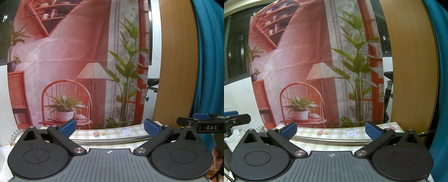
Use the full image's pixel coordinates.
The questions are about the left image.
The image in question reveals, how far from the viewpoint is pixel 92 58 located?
739 millimetres

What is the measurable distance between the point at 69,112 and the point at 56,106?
11.7 cm

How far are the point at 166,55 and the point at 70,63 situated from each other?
0.738 meters

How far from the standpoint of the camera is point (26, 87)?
62.9 centimetres

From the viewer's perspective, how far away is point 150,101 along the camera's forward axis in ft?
4.104

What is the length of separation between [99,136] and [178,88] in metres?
0.668

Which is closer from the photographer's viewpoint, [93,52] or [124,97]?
[93,52]

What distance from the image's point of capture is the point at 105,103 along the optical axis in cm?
86.9

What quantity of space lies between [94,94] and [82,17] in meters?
0.630

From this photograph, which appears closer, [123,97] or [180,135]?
[180,135]

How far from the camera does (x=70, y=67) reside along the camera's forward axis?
709mm

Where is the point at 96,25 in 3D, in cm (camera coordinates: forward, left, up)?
(67.5, 9.6, 53.2)

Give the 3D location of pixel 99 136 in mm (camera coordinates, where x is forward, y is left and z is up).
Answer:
(621, 63, -263)

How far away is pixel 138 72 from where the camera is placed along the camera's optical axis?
0.877 metres

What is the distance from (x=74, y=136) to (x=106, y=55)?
62.1cm

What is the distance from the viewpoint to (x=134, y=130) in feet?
2.279

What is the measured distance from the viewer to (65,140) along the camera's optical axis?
0.069 m

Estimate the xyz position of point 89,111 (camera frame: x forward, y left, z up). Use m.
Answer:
(0.848, 0.163, -0.138)

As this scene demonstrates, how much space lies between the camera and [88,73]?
2.500 feet

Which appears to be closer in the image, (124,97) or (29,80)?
(29,80)

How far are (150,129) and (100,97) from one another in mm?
736
